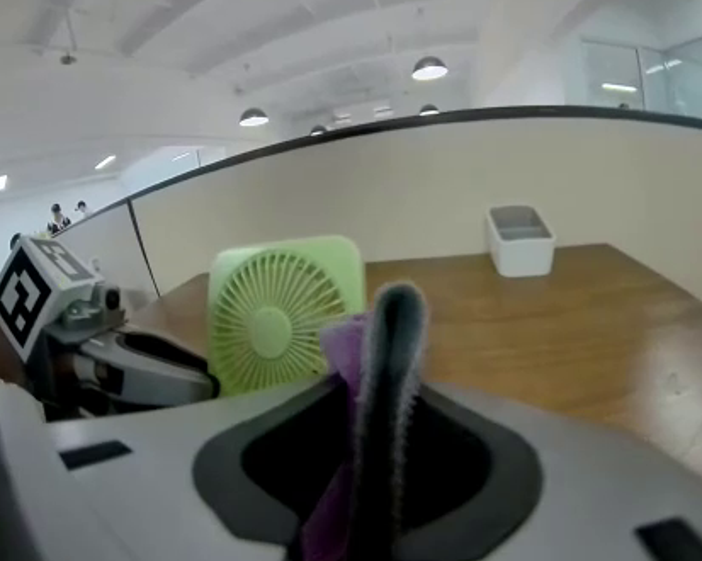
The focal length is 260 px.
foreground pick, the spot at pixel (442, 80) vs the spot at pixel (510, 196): the spot at pixel (510, 196)
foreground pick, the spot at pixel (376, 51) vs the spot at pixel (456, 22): the spot at pixel (456, 22)
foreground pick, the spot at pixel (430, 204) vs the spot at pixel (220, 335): the spot at pixel (220, 335)
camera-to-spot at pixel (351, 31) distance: 2.93 meters
